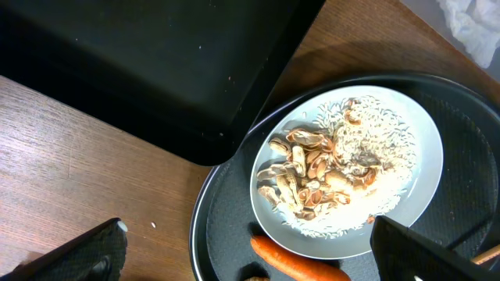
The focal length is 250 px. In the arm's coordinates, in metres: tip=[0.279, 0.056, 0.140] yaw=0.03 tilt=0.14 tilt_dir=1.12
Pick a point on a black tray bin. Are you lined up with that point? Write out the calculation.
Black tray bin: at (156, 63)
Going straight down, the gripper lands at: (240, 133)
Error right in the picture ~ -0.069 m
Error up in the picture ~ 0.055 m
Picture right, in the arm's axes = (cos(yaw), sin(yaw)) = (cos(0.03), sin(0.03)) = (1.000, 0.030)
Picture up, in the arm's axes = (-sin(yaw), cos(yaw)) = (-0.030, 1.000)
Move = error right * picture right + error up * picture up = -0.069 * (1.000, 0.030) + 0.055 * (-0.030, 1.000) = (-0.071, 0.053) m
Goal = tip + move = (0.279, 0.056) + (-0.071, 0.053) = (0.208, 0.109) m
Length of the move = sqrt((-0.071)**2 + 0.053**2) = 0.089 m
Lined up (within 0.02 m)? 0.089 >= 0.02, so no
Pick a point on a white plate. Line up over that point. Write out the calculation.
White plate: at (426, 172)
Going straight down, the gripper lands at: (240, 133)
Error right in the picture ~ 0.188 m
Error up in the picture ~ -0.048 m
Picture right, in the arm's axes = (cos(yaw), sin(yaw)) = (cos(0.03), sin(0.03)) = (1.000, 0.030)
Picture up, in the arm's axes = (-sin(yaw), cos(yaw)) = (-0.030, 1.000)
Move = error right * picture right + error up * picture up = 0.188 * (1.000, 0.030) + (-0.048) * (-0.030, 1.000) = (0.189, -0.042) m
Goal = tip + move = (0.279, 0.056) + (0.189, -0.042) = (0.468, 0.014) m
Length of the move = sqrt(0.189**2 + (-0.042)**2) = 0.194 m
Already lined up (within 0.02 m)? 0.194 >= 0.02, so no
